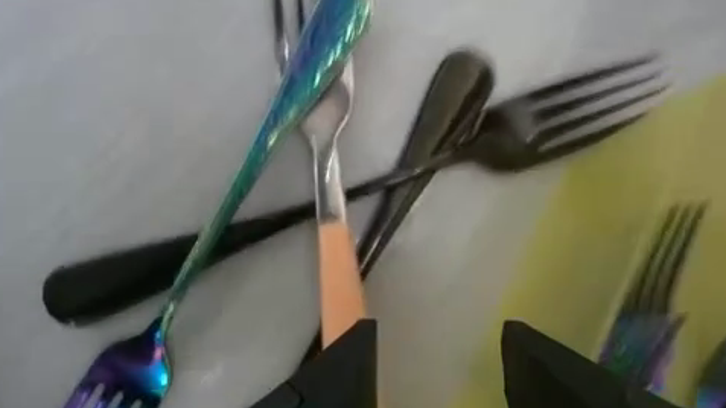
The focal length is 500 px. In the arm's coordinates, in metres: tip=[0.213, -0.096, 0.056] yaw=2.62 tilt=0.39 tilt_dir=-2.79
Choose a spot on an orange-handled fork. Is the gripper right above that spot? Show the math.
Orange-handled fork: at (340, 273)
Where the gripper would land: (379, 299)
Gap right in the picture ≈ -0.015 m
Gap up in the picture ≈ 0.010 m
Picture right, in the arm's axes = (cos(yaw), sin(yaw)) = (cos(2.62), sin(2.62)) = (-0.867, 0.498)
Picture up, in the arm's axes = (-sin(yaw), cos(yaw)) = (-0.498, -0.867)
Move = gap right × picture right + gap up × picture up = -0.015 × (-0.867, 0.498) + 0.010 × (-0.498, -0.867) = (0.008, -0.016) m
Target = tip + move = (0.213, -0.096) + (0.008, -0.016) = (0.221, -0.112) m
Length of the move = √(0.008² + (-0.016)²) = 0.018 m
Lined up (within 0.02 m)? 0.018 < 0.02, so yes
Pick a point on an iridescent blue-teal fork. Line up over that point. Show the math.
Iridescent blue-teal fork: at (233, 204)
Where the gripper would land: (379, 299)
Gap right in the picture ≈ -0.048 m
Gap up in the picture ≈ 0.033 m
Picture right, in the arm's axes = (cos(yaw), sin(yaw)) = (cos(2.62), sin(2.62)) = (-0.867, 0.498)
Picture up, in the arm's axes = (-sin(yaw), cos(yaw)) = (-0.498, -0.867)
Move = gap right × picture right + gap up × picture up = -0.048 × (-0.867, 0.498) + 0.033 × (-0.498, -0.867) = (0.025, -0.053) m
Target = tip + move = (0.213, -0.096) + (0.025, -0.053) = (0.238, -0.149) m
Length of the move = √(0.025² + (-0.053)²) = 0.059 m
Lined up before the move (within 0.02 m)? 0.059 ≥ 0.02, so no
